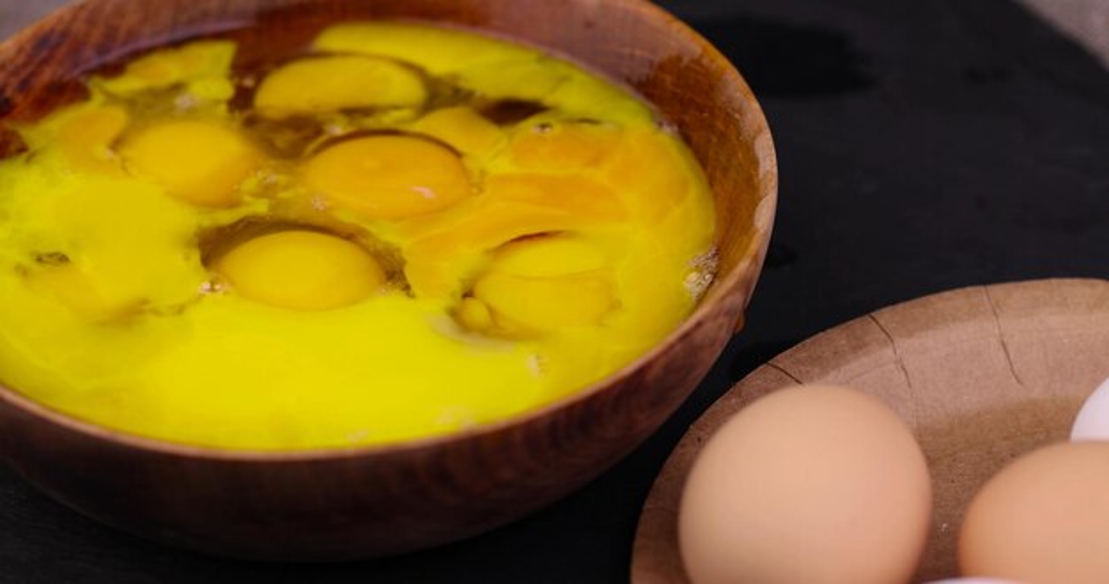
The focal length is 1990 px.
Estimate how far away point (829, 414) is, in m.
0.411
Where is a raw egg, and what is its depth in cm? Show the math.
Position in the image: (302, 271)
Endpoints: (218, 266), (385, 276)
Size in the image = √((385 − 218)² + (276 − 266)²) = 167 px
Actual size ≈ 3.9 cm
Depth = focal length × actual size / size in the image = 1990 × 3.9 / 167 = 46.5 cm
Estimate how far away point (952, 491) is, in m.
0.446
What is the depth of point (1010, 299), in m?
0.476
